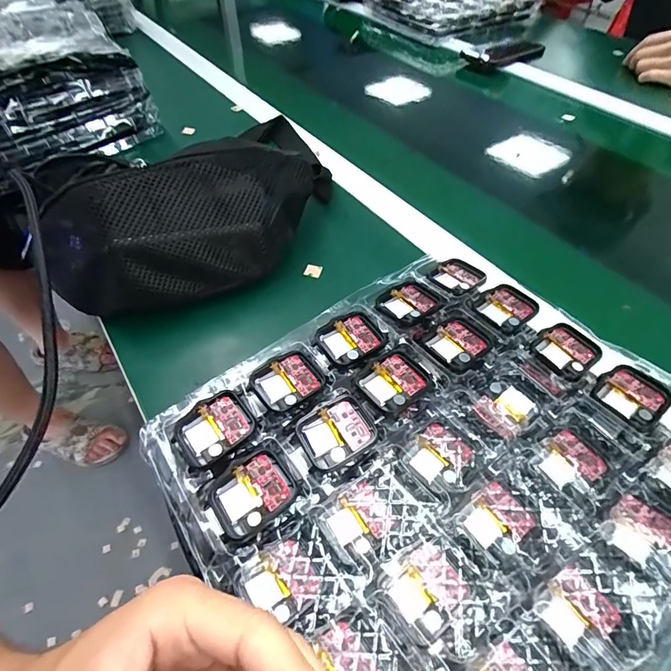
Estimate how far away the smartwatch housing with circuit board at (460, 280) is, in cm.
33.9
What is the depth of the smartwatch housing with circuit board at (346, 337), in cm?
29.0
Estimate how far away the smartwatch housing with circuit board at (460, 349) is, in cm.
29.1
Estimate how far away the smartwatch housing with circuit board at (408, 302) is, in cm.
31.5
